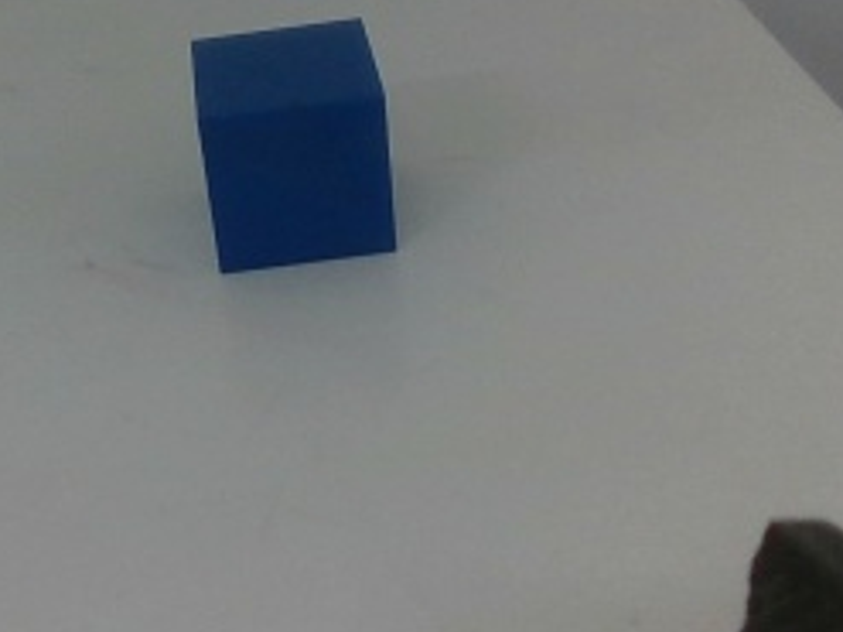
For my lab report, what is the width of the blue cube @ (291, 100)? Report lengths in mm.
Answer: It measures about 49 mm.
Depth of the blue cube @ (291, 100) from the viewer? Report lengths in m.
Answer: It's 0.410 m away.
